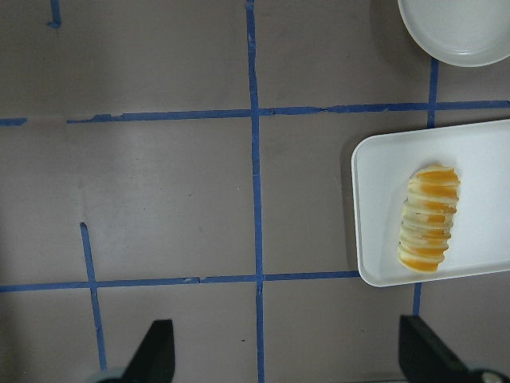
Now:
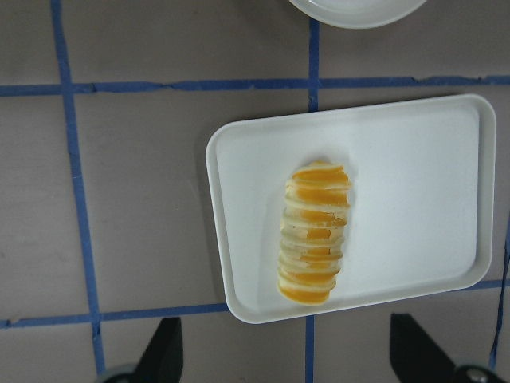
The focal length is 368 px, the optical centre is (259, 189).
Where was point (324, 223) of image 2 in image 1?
[441, 211]
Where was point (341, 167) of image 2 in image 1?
[453, 170]
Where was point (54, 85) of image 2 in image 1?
[246, 110]
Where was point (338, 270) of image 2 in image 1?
[447, 247]
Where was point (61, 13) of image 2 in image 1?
[256, 60]
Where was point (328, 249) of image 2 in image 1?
[442, 230]
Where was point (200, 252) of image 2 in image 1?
[339, 231]
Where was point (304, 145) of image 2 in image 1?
[422, 152]
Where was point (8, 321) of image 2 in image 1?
[198, 278]
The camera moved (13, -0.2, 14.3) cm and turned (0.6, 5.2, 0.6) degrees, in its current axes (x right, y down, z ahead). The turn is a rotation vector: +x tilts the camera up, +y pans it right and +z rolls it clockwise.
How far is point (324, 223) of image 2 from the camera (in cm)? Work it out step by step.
In image 1: (441, 211)
Lens distortion: small
Without the rotation = (441, 211) rotated by (-0.6, -5.2, -0.6) degrees = (401, 212)
Parallax in x = 401 - 324 = 77 px
Pixels from centre = 401 - 259 = 142 px
Depth = (focal length · move right - pixels from centre · move ahead) / parallax = (368 · 13 - 142 · 14.3) / 77 = (4784 - 2030.6) / 77 = 2753.4 / 77 = 35.8 cm
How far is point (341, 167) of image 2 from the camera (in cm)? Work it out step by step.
In image 1: (453, 170)
Lens distortion: small
Without the rotation = (453, 170) rotated by (-0.6, -5.2, -0.6) degrees = (412, 173)
Parallax in x = 412 - 341 = 71 px
Pixels from centre = 412 - 259 = 153 px
Depth = (focal length · move right - pixels from centre · move ahead) / parallax = (368 · 13 - 153 · 14.3) / 71 = (4784 - 2187.9) / 71 = 2596.1 / 71 = 36.6 cm
